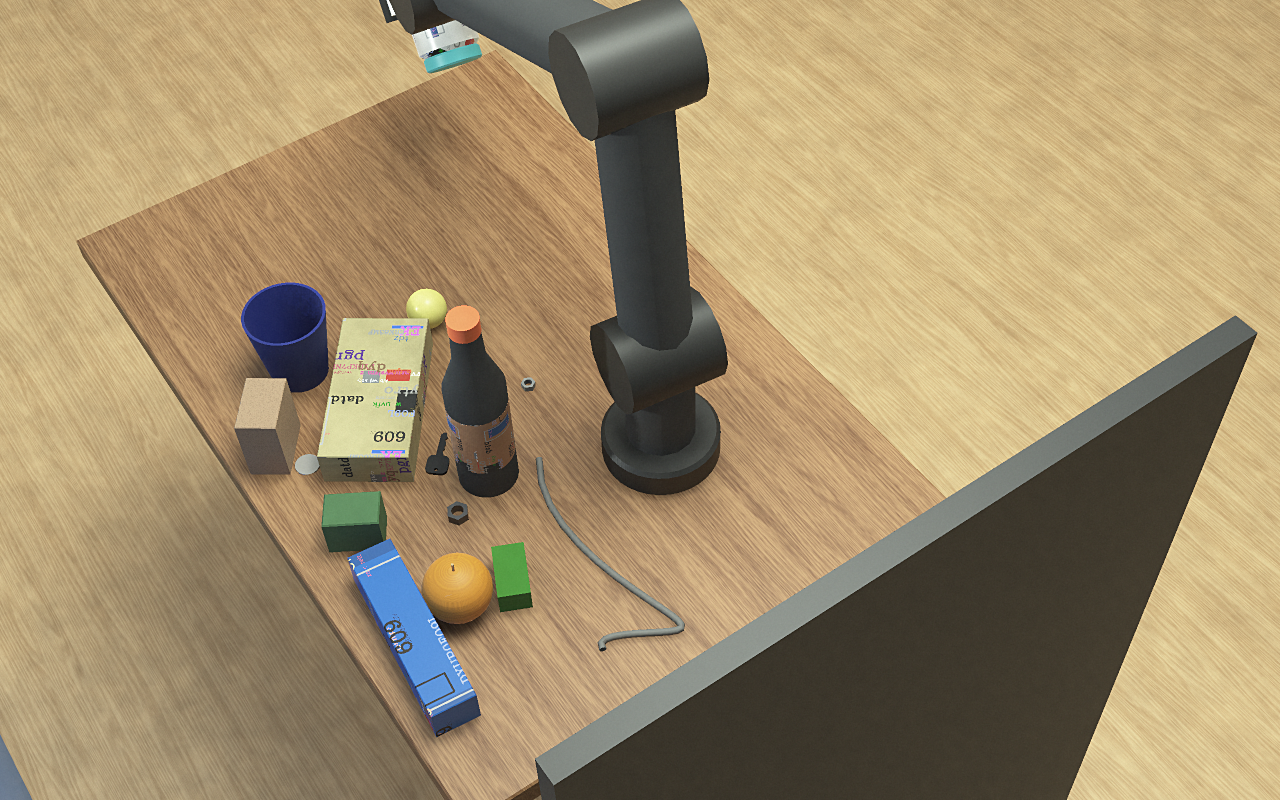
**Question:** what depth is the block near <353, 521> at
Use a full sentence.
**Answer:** The picture puts the block near <353, 521> at a depth of 1.53 m.

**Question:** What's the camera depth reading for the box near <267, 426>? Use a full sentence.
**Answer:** In camera coordinates, the box near <267, 426> has a depth of 1.56 m.

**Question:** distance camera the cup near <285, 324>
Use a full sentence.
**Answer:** Along the camera's viewing axis, the cup near <285, 324> is 1.69 m out.

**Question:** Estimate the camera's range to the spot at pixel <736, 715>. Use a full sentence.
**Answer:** Looking through the camera, the spot at pixel <736, 715> is about 1.02 m away.

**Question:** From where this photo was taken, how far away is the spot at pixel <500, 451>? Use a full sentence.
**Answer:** The picture puts the spot at pixel <500, 451> at a depth of 1.55 m.

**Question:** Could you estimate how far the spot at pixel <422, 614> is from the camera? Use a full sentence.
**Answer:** From the lens, the spot at pixel <422, 614> is about 1.47 m away.

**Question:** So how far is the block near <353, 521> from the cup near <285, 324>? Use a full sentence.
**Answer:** The distance separating the block near <353, 521> and the cup near <285, 324> is roughly 0.27 m.

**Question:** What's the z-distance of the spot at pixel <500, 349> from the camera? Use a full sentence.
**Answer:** The z-distance from the camera to the spot at pixel <500, 349> is 1.72 m.

